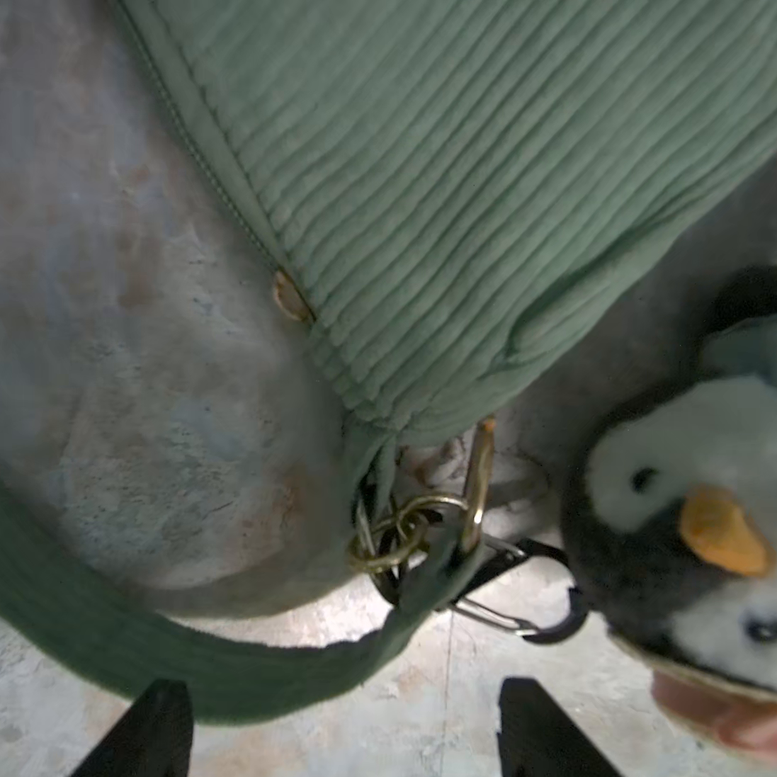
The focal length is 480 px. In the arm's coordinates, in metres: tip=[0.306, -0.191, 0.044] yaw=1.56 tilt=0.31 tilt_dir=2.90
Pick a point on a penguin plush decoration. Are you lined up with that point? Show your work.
Penguin plush decoration: pixel (776, 559)
Spot straight below the gripper: (334, 604)
Offset right in the image ~ 0.074 m
Offset up in the image ~ 0.032 m
Image right, in the arm's axes = (cos(yaw), sin(yaw)) = (cos(1.56), sin(1.56)) = (0.011, 1.000)
Image up, in the arm's axes = (-sin(yaw), cos(yaw)) = (-1.000, 0.011)
Move = offset right * image right + offset up * image up = 0.074 * (0.011, 1.000) + 0.032 * (-1.000, 0.011) = (-0.031, 0.074) m
New position = tip + move = (0.306, -0.191) + (-0.031, 0.074) = (0.275, -0.117) m
Length of the move = sqrt((-0.031)**2 + 0.074**2) = 0.080 m
Lined up (within 0.02 m)? 0.080 >= 0.02, so no
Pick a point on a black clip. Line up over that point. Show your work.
Black clip: pixel (518, 589)
Spot straight below the gripper: (334, 604)
Offset right in the image ~ 0.052 m
Offset up in the image ~ 0.003 m
Image right, in the arm's axes = (cos(yaw), sin(yaw)) = (cos(1.56), sin(1.56)) = (0.011, 1.000)
Image up, in the arm's axes = (-sin(yaw), cos(yaw)) = (-1.000, 0.011)
Move = offset right * image right + offset up * image up = 0.052 * (0.011, 1.000) + 0.003 * (-1.000, 0.011) = (-0.002, 0.052) m
New position = tip + move = (0.306, -0.191) + (-0.002, 0.052) = (0.304, -0.139) m
Length of the move = sqrt((-0.002)**2 + 0.052**2) = 0.052 m
Lined up before moving (within 0.02 m)? 0.052 >= 0.02, so no
